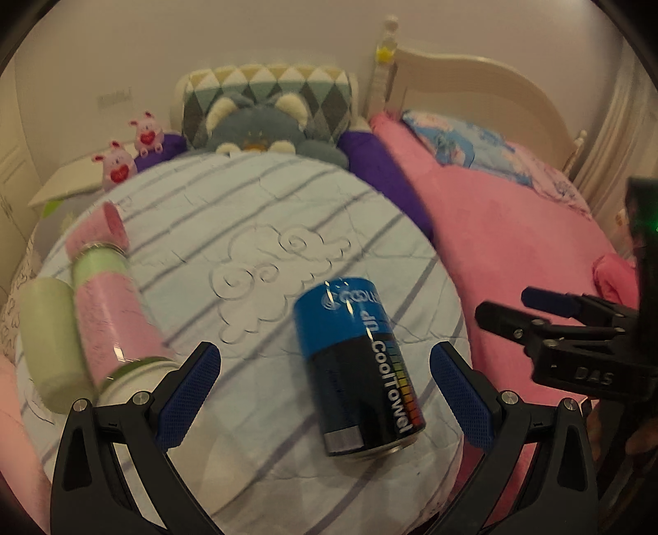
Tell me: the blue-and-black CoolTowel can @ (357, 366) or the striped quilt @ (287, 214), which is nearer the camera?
The blue-and-black CoolTowel can

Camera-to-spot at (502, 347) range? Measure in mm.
385 millimetres

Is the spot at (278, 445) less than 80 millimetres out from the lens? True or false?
False

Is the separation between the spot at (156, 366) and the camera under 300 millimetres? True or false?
True

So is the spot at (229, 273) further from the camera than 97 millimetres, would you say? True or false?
True

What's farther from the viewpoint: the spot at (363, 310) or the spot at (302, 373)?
The spot at (302, 373)

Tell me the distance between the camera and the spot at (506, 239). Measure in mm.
571 millimetres

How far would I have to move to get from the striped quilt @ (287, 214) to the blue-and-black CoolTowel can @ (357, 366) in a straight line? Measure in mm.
206 millimetres

